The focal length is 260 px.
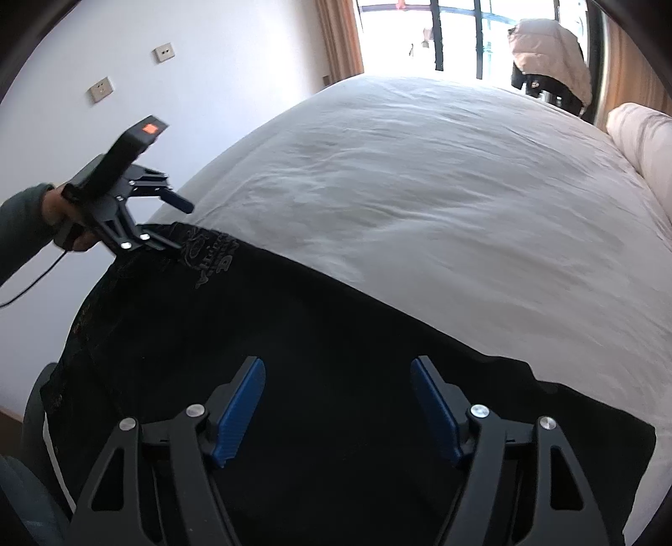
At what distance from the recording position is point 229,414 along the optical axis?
7.5 centimetres

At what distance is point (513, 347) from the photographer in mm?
181

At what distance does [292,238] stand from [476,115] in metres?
0.520

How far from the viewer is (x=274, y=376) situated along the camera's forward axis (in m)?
0.187

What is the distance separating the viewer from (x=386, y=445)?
0.153 meters

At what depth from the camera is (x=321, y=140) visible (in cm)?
39.6

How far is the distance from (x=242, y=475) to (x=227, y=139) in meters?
1.445

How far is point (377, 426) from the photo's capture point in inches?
6.35

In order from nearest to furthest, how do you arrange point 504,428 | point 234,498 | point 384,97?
point 504,428 → point 234,498 → point 384,97

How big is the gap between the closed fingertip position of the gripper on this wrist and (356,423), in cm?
6.8

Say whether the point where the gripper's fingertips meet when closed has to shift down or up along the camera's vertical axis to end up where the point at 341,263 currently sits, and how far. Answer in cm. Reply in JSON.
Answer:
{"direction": "up", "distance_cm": 6.1}

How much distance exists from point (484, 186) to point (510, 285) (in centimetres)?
16.2

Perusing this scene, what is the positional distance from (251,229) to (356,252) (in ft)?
0.427

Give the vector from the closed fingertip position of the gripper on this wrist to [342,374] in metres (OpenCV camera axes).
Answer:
(0.003, 0.026, 0.055)

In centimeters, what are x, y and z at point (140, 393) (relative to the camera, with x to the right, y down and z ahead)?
(-19.3, 10.3, 18.6)

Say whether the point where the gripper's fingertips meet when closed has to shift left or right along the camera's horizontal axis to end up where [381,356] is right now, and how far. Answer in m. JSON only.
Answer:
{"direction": "right", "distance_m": 0.033}

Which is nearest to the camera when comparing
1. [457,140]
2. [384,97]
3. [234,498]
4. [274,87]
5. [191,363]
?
[234,498]

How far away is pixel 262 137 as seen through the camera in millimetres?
449

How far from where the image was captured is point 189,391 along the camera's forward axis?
187mm

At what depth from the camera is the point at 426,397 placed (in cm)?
9.5

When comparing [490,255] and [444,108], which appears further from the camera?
[444,108]

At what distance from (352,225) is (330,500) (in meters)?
0.254

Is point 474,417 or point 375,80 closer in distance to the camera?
point 474,417

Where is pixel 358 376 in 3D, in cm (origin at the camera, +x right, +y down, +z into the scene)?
(1.6, 6.4, 18.2)

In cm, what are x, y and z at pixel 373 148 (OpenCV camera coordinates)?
(5.7, -22.0, 36.2)

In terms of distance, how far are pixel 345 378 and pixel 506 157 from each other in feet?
1.392

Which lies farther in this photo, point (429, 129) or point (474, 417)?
point (429, 129)
